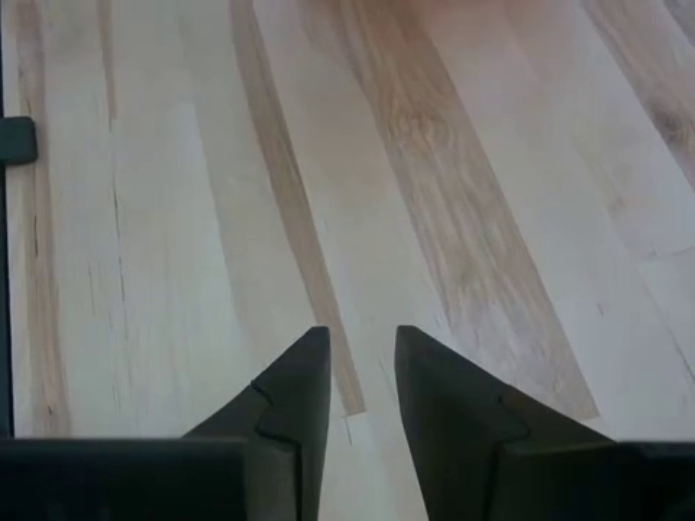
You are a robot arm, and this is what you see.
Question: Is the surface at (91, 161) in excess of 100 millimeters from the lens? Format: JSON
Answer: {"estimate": true}

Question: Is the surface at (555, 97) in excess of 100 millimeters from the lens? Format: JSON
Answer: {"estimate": true}

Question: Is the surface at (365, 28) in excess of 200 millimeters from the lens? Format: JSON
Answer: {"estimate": true}

